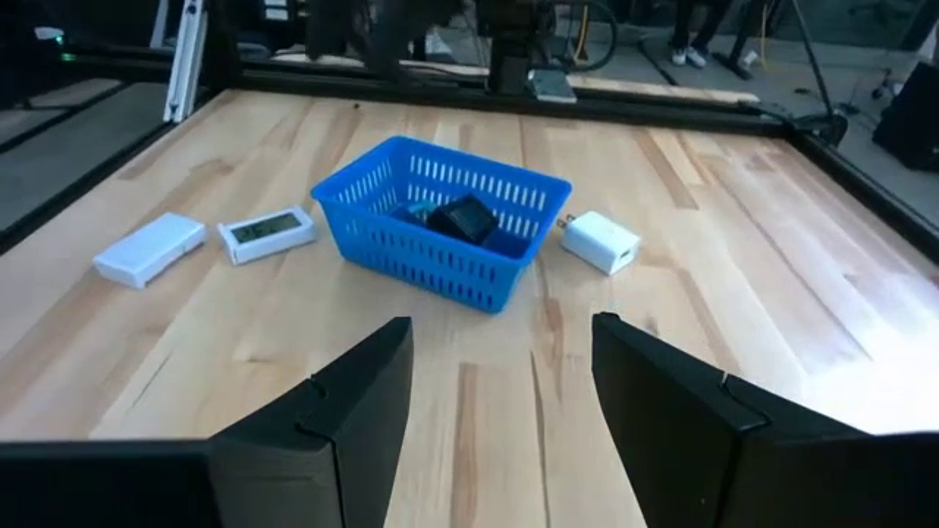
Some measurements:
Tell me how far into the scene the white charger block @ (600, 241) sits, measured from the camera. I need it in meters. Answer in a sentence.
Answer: The z-distance from the camera to the white charger block @ (600, 241) is 0.358 m.
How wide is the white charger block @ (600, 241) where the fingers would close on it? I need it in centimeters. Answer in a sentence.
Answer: In reality, the white charger block @ (600, 241) is 3.9 cm wide.
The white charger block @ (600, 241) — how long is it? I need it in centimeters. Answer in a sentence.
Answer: In real life, the white charger block @ (600, 241) is about 5.8 cm long.
